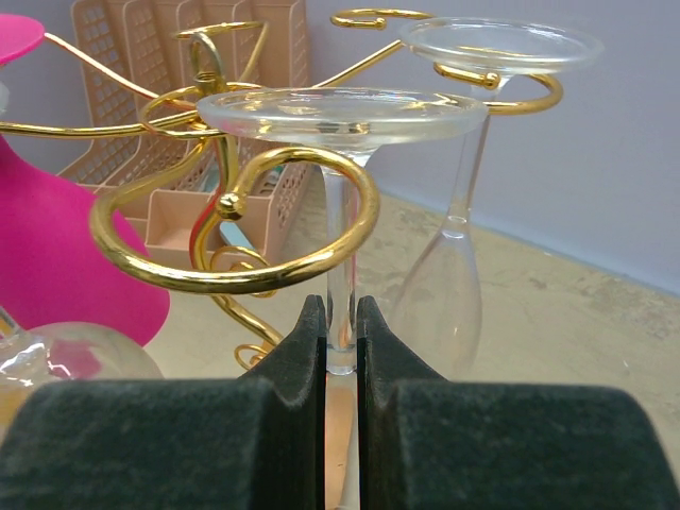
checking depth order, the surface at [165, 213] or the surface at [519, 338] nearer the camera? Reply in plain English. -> It's the surface at [519, 338].
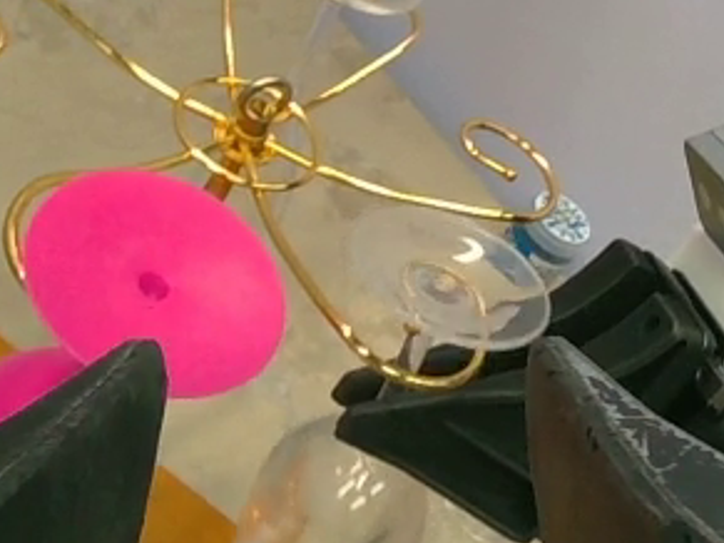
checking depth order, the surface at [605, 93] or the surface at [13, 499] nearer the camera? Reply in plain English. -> It's the surface at [13, 499].
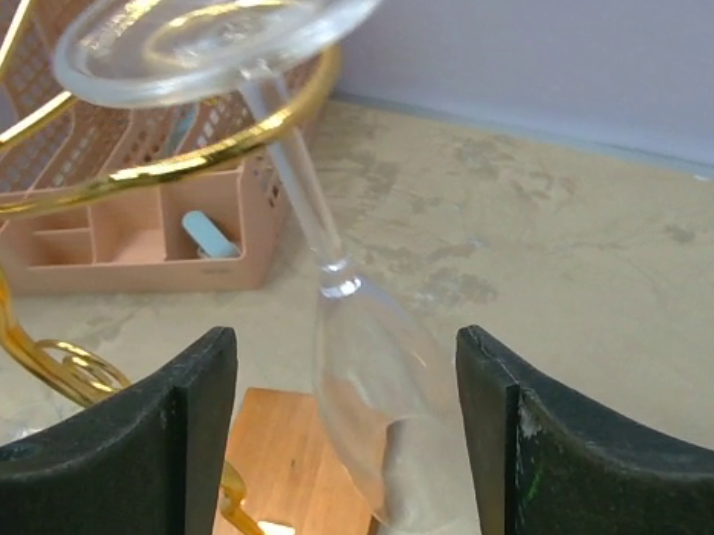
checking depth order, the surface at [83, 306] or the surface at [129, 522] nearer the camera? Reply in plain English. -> It's the surface at [129, 522].
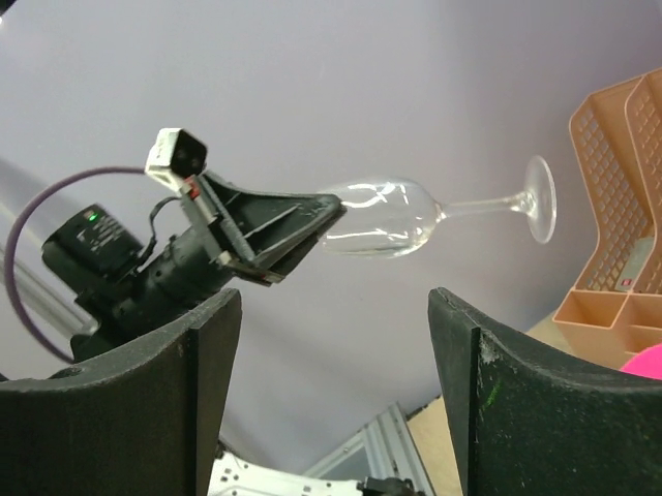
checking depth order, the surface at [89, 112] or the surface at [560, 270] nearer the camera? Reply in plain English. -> It's the surface at [89, 112].
